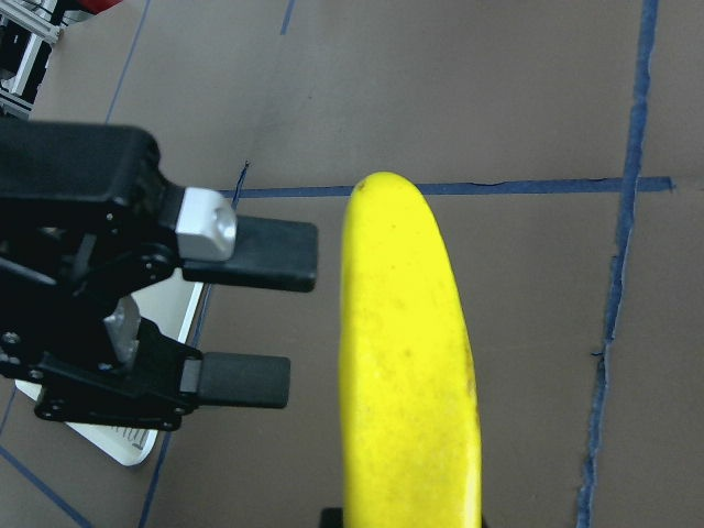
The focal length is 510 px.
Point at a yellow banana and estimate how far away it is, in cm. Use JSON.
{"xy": [408, 362], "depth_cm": 12.7}
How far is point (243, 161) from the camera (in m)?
0.590
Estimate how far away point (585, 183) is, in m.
0.347
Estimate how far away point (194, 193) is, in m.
0.182
